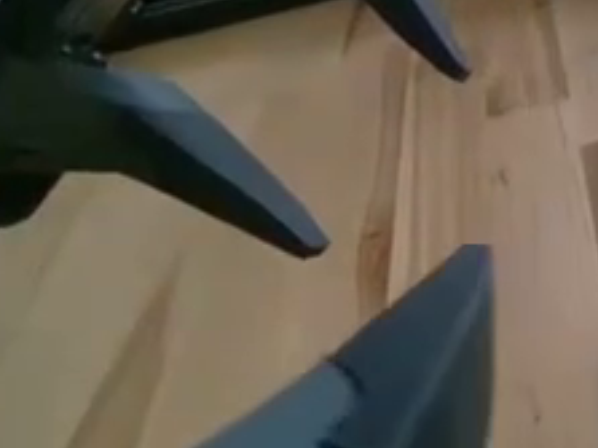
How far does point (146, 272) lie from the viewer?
437 millimetres

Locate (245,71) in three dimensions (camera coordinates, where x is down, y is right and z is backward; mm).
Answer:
(-95, -31, -558)

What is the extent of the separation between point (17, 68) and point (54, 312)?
24.4cm

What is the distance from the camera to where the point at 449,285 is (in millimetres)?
91

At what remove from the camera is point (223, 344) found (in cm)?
37.9

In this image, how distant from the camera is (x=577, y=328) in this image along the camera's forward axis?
307mm

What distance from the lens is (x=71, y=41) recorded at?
220mm

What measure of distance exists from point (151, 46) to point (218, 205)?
1.490 feet

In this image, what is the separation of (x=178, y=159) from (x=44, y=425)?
214 mm

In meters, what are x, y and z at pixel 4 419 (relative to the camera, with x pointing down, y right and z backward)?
(0.076, -0.112, -0.399)

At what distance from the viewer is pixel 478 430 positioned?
0.092 meters

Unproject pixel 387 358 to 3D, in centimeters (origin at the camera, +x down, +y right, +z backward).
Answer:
(1.1, 0.8, -7.6)

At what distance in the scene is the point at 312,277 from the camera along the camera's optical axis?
0.389m

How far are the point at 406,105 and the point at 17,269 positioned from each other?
20.7 cm

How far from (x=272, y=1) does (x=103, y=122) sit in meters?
0.416

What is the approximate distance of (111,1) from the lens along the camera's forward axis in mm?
218

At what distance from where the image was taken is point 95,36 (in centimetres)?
22.3

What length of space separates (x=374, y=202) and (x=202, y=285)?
83 mm
